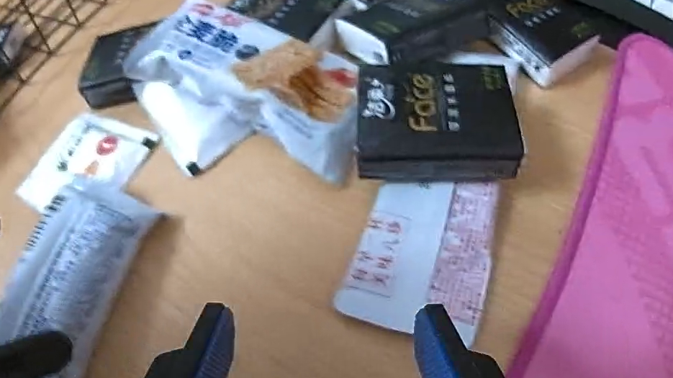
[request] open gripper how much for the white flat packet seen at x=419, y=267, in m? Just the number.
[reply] 0.051
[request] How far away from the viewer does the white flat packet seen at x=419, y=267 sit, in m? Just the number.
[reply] 0.154
